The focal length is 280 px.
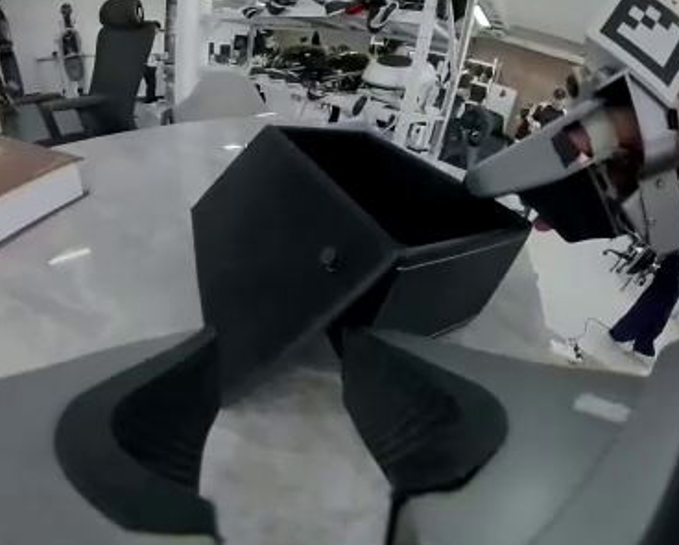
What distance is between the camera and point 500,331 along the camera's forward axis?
235 mm

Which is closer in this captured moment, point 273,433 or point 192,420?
point 192,420

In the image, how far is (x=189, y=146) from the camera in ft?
1.291

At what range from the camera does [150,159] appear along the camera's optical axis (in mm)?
327

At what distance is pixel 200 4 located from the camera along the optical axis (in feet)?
4.539

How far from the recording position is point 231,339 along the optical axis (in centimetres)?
14.7

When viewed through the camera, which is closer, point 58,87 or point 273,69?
point 273,69

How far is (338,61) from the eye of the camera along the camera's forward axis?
4.118 ft

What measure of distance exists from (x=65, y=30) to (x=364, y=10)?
202.04 inches

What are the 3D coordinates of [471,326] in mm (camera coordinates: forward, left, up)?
(234, -109, -47)

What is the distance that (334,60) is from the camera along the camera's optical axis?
125.1cm

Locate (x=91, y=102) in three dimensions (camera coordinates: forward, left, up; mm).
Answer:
(591, 840, 535)

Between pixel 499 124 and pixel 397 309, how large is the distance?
223.9cm

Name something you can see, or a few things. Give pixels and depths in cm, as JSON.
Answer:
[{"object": "box", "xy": [316, 252], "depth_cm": 14.2}]

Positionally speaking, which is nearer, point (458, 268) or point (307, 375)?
point (458, 268)

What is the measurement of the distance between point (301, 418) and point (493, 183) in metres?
0.187

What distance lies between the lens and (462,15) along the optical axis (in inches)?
42.49

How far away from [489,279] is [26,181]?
1.303 feet
